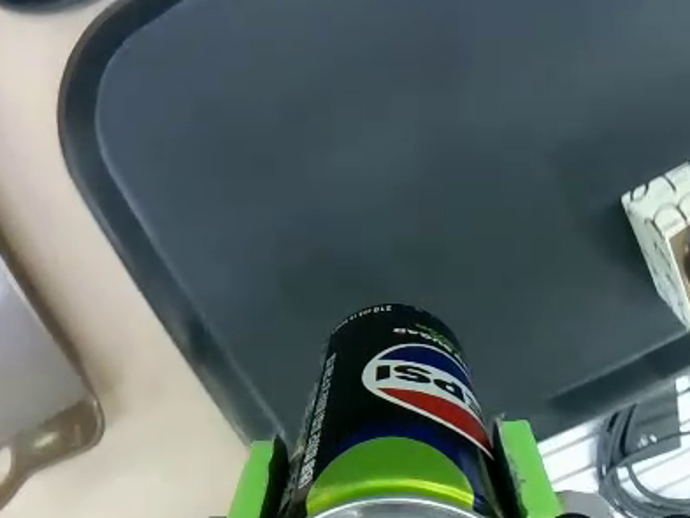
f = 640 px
Q1. Please tell me the depth of the can at <394, 424> as seen from the camera. Answer in centimeters. Number only.
A1. 13.8

Q2. Depth comparison between the surface at <18, 390> and the surface at <683, 373>: which is farther?
A2. surface at <18, 390>

Q3. What distance separates the surface at <445, 218> from the camera, in centimeters? Number only.
A3. 26.9

Q4. Find the distance between the surface at <69, 58> and the camera. Answer in centimeters. Number only.
A4. 25.5

Q5. Need to know if the surface at <539, 141> is further from the camera than the surface at <304, 480>. Return a boolean.
A5. true

Q6. What is the direct line distance between the surface at <18, 390> and the can at <394, 424>, in centimeters? Number only.
A6. 27.5

Q7. Estimate how far from the lens the surface at <206, 283> is. Answer in centimeters. Number only.
A7. 29.1

Q8. Not the pixel distance, the real one: how far is the surface at <304, 480> from the surface at <445, 218>, in centimeters? Number only.
A8. 16.1

